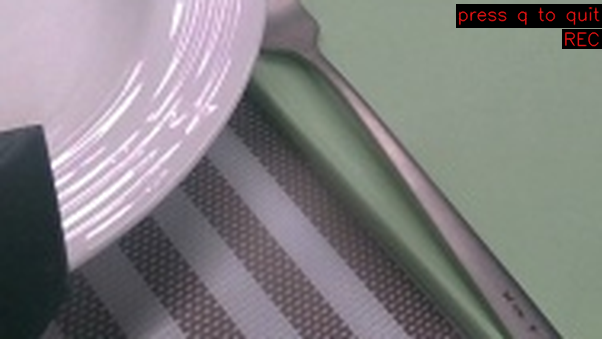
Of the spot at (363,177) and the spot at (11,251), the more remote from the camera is the spot at (363,177).
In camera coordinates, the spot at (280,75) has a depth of 0.217 m.
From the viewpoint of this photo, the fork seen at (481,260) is 0.187 m away.
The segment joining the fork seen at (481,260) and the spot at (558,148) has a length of 0.052 m.
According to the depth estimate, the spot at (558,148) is 0.214 m from the camera.
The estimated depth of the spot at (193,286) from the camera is 0.180 m.
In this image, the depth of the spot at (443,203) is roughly 0.195 m.
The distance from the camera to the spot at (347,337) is 0.177 m.
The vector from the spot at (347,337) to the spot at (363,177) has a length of 0.048 m.
